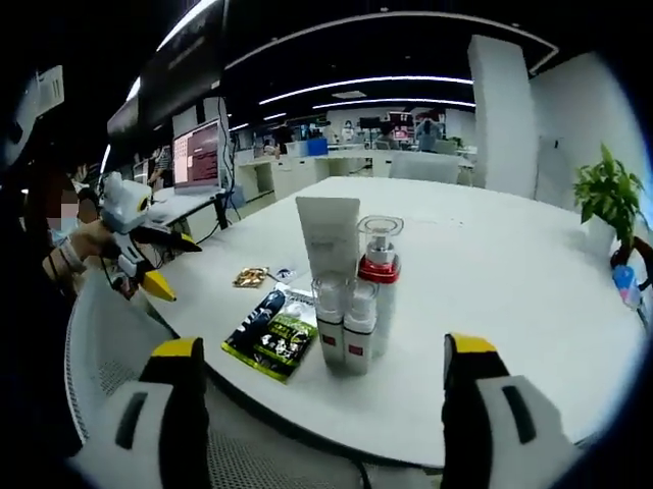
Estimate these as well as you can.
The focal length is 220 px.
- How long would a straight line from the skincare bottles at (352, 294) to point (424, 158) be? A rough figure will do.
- 1.27 meters
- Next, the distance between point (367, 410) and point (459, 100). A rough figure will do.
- 5.89 meters
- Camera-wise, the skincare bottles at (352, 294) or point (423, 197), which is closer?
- The skincare bottles at (352, 294)
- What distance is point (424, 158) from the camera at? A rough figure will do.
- 1.14 meters
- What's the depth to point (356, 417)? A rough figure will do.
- 0.16 meters
